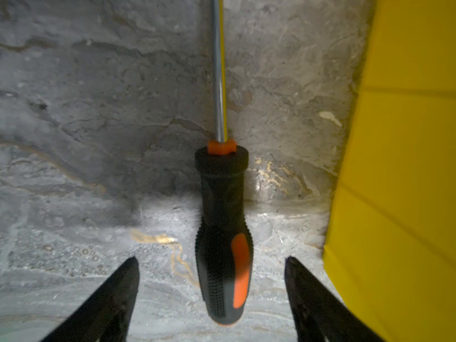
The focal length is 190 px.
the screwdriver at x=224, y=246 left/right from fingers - Right 0.5 cm
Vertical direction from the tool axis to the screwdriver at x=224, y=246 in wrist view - Up
